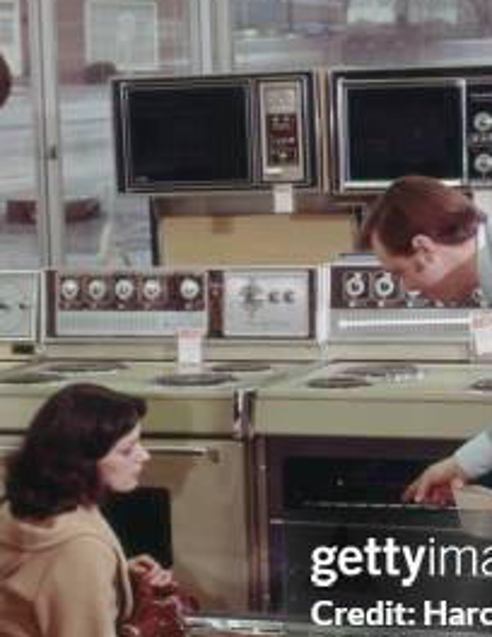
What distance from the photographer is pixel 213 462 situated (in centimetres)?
412

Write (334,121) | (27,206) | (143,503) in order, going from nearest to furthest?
(143,503) → (334,121) → (27,206)

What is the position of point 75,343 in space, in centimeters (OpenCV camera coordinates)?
(-44, 7, 481)

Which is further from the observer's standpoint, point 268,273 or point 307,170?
point 307,170

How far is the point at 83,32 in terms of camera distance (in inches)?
284

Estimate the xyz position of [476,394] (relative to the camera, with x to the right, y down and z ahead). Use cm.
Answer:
(49, 16, 393)

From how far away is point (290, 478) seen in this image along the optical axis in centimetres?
412

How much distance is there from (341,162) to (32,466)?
2.24 metres

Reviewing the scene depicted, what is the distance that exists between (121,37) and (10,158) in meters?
0.94

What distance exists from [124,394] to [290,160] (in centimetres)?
179

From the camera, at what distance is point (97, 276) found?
4.81 meters

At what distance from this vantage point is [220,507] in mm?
4134

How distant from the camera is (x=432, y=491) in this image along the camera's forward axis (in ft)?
11.9

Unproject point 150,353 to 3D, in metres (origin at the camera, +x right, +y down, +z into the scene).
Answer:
(-0.24, 0.09, 4.70)

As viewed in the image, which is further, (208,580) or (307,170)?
(307,170)

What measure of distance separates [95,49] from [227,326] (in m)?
2.90

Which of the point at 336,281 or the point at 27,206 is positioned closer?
the point at 336,281

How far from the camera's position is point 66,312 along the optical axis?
4.84 meters

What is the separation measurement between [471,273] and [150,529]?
4.24ft

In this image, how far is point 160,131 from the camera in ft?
19.6

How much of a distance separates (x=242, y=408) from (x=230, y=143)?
6.47 feet

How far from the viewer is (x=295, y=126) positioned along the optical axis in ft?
18.9

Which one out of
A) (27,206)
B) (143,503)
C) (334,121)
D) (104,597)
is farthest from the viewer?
(27,206)
